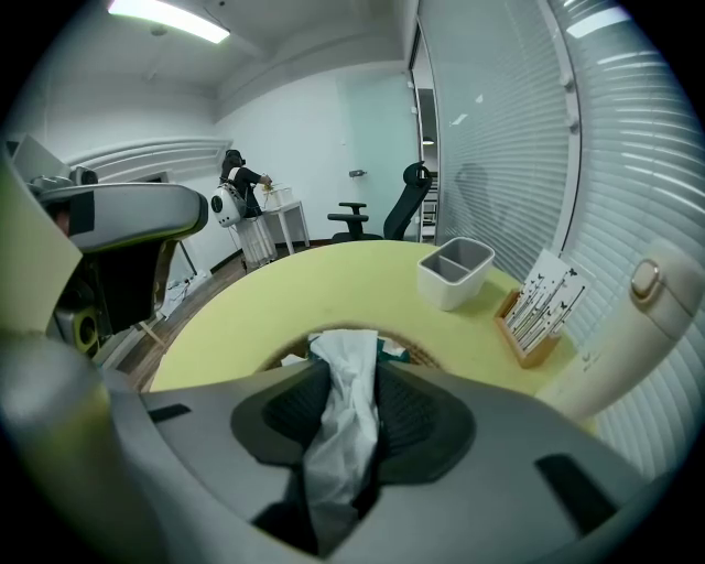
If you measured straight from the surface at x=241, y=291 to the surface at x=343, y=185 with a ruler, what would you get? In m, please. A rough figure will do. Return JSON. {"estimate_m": 2.02}
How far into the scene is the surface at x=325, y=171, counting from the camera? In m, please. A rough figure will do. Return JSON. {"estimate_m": 1.90}
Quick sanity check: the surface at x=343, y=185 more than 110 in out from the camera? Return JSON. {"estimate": false}
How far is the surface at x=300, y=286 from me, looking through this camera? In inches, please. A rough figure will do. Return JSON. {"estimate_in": 14}
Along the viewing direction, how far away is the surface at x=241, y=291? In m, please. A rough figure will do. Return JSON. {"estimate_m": 0.38}
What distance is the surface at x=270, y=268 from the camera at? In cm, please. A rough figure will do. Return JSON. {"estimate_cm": 47}
